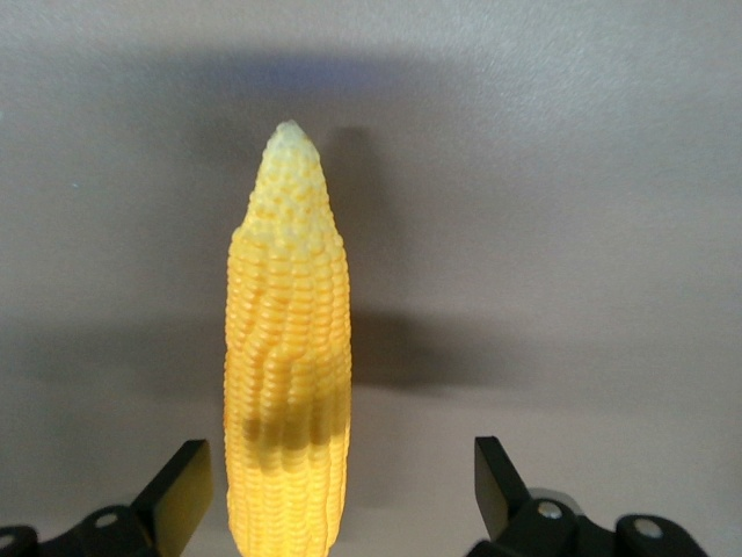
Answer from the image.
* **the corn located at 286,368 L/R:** Left
